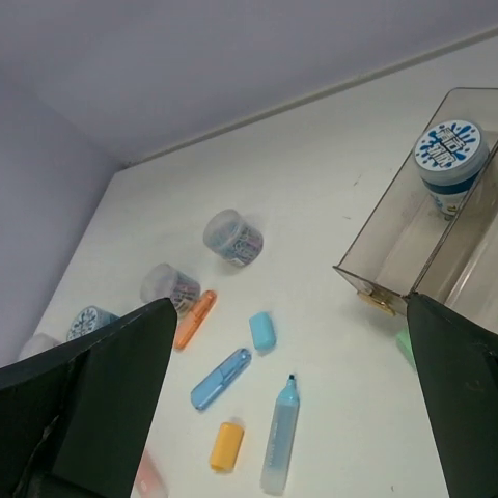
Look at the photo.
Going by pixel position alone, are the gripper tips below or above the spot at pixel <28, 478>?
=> The gripper tips appear above the spot at pixel <28, 478> in the picture.
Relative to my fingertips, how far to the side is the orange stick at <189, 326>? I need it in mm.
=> Roughly 142 mm left for the orange stick at <189, 326>.
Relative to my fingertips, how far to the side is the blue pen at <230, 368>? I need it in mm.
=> Roughly 76 mm left for the blue pen at <230, 368>.
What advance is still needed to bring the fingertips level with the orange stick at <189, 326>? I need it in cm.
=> Around 18.4 cm forward.
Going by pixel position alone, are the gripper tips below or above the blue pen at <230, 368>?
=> In the photo, the gripper tips are above the blue pen at <230, 368>.
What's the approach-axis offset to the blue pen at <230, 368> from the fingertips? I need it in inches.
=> Close to 4.3 in.
